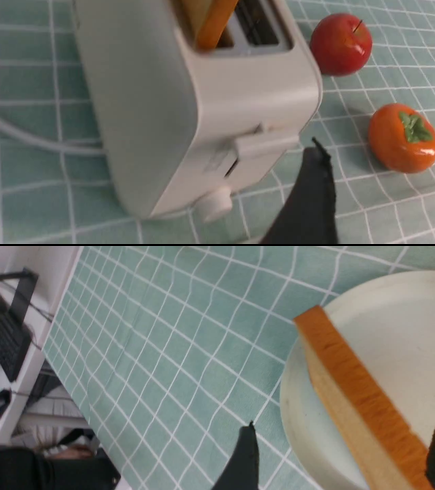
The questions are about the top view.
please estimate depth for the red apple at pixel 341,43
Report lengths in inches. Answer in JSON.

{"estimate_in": 22.8}

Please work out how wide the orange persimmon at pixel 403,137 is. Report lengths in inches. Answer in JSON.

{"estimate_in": 3.5}

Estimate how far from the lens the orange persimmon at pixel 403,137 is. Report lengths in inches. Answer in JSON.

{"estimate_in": 21.4}

